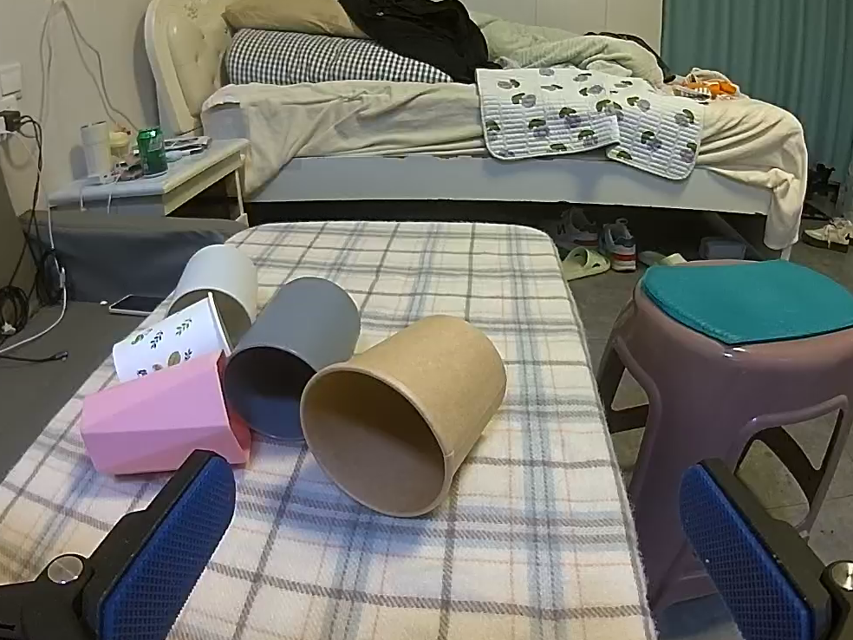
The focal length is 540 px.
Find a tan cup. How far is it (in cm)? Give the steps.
Position in the image: (394, 418)
Edges: (345, 492), (449, 316)
Apparent size = √((449 − 345)² + (492 − 316)²) = 204 px
Actual size ≈ 11.3 cm
Distance = focal length × actual size ÷ apparent size = 540 × 11.3 ÷ 204 = 29.9 cm
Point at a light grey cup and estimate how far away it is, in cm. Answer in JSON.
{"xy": [302, 332], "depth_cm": 30.2}
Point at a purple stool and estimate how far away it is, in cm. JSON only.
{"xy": [717, 399], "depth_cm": 49.9}
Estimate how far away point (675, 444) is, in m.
0.539
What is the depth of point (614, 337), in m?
0.657
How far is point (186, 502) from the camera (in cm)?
8.1
